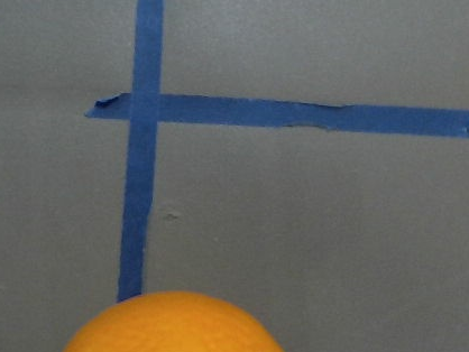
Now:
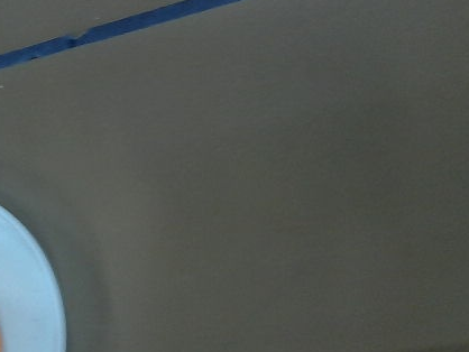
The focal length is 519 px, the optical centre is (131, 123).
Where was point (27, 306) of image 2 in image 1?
out of view
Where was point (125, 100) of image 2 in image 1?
out of view
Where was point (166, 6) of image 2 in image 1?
out of view
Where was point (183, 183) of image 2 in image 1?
out of view
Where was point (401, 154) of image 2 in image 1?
out of view
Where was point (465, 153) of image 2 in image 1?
out of view
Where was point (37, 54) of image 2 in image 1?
out of view
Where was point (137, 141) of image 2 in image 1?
out of view
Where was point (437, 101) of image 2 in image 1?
out of view
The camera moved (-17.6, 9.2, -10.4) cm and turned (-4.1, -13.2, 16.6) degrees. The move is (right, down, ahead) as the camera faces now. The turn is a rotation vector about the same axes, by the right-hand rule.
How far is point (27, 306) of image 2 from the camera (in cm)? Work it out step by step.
Same point in image 1: out of view, so can't triangulate
Estimated depth ≈ 34.1 cm
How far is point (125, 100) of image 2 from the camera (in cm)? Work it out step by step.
Same point in image 1: out of view, so can't triangulate
Estimated depth ≈ 33.6 cm
